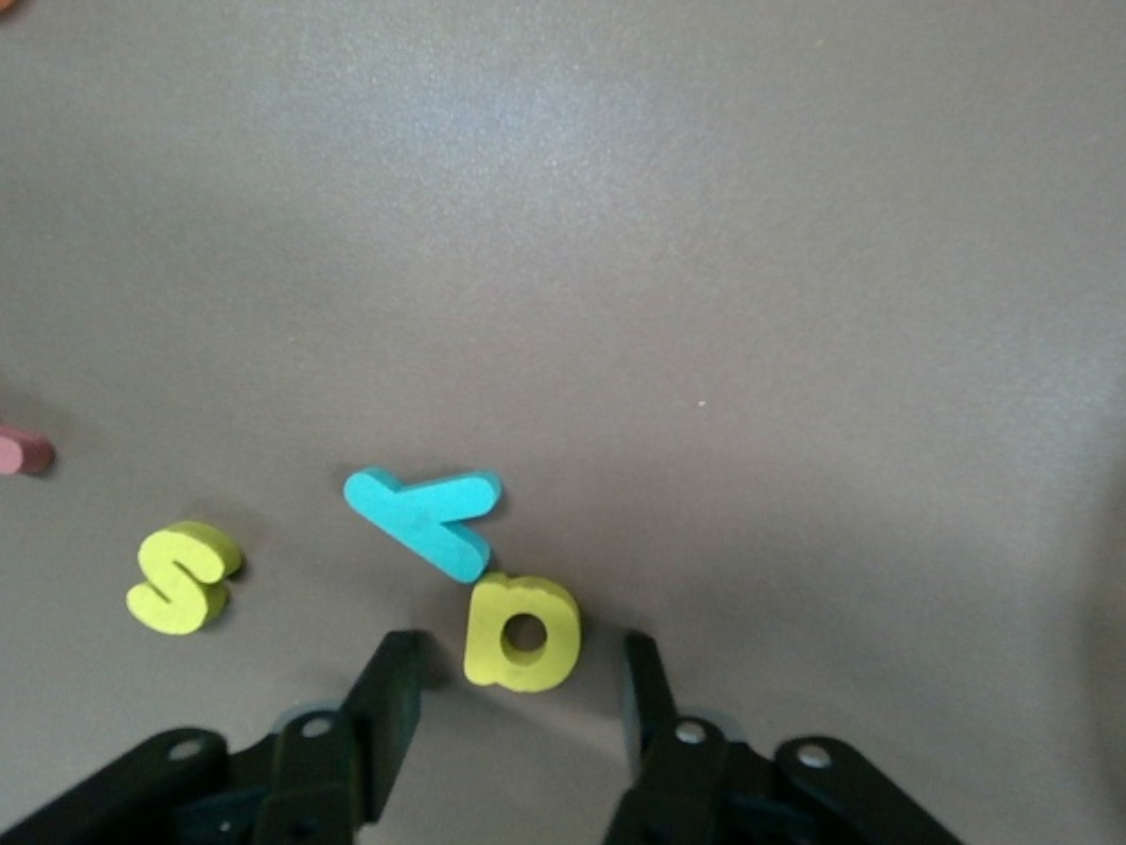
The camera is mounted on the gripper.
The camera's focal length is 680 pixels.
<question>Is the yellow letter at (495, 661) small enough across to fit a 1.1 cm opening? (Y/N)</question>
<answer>N.</answer>
